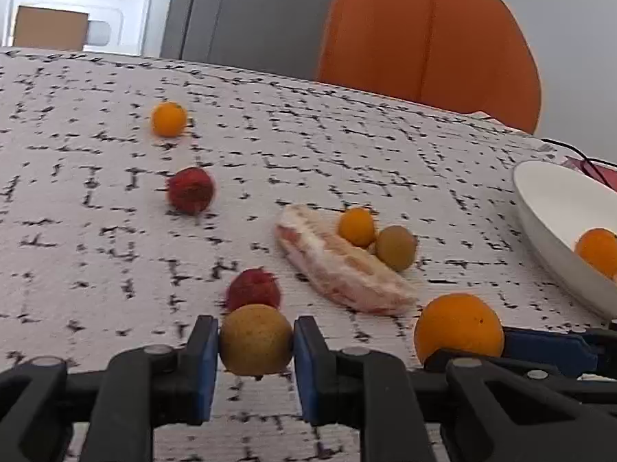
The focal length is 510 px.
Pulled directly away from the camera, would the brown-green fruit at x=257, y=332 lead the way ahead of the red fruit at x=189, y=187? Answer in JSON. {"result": "no"}
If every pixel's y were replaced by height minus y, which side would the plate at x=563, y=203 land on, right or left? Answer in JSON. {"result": "right"}
